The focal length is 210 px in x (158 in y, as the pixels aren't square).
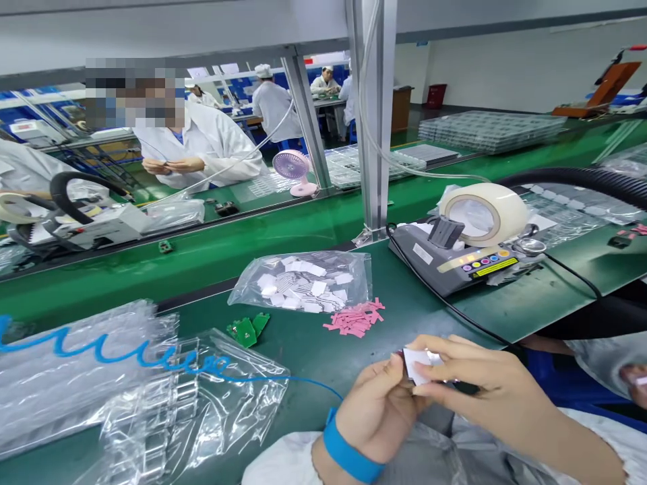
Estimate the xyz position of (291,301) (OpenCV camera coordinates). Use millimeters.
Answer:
(-61, 160, 441)

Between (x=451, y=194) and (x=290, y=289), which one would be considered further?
(x=290, y=289)

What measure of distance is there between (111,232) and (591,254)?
1.28 m

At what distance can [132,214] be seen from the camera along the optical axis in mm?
731

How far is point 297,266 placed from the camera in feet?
1.57

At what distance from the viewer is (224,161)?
962 millimetres

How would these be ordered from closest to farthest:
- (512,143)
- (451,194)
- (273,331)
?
(451,194)
(273,331)
(512,143)

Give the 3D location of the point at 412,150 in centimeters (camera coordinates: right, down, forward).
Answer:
(43.3, -58.9, 98.8)

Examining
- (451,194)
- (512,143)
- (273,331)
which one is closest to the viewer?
(451,194)

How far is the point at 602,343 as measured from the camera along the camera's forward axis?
17.76 inches

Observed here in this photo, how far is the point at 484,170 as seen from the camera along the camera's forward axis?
90.9 cm

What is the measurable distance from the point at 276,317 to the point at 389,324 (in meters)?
0.22

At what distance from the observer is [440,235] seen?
0.32m

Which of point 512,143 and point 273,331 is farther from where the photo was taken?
point 512,143

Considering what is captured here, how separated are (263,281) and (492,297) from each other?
0.47 metres

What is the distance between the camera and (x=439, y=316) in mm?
376

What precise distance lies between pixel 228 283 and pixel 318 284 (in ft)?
0.78

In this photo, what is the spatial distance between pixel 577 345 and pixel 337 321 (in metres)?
0.71

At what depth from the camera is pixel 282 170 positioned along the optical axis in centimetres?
73.3

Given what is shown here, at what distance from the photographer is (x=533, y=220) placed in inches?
15.19

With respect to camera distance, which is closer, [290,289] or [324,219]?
[290,289]

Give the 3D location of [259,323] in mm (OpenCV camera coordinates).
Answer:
(-119, 204, 418)

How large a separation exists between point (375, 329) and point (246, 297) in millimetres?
270
